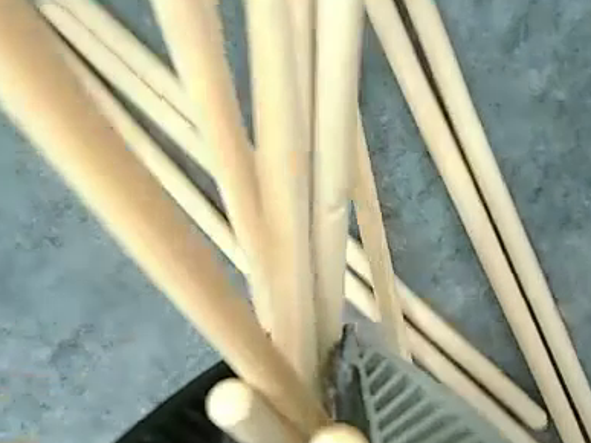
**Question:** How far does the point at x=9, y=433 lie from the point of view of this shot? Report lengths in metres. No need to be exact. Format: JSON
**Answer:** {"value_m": 0.19}

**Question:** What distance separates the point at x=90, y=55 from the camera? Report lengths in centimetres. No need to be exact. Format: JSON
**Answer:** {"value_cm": 14}

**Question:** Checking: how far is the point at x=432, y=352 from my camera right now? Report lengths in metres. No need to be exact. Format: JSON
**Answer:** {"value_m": 0.17}

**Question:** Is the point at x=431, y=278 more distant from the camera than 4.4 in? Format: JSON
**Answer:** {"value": true}

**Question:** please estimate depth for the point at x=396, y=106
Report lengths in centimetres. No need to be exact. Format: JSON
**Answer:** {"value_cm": 15}

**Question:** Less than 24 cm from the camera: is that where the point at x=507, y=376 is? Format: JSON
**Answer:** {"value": true}

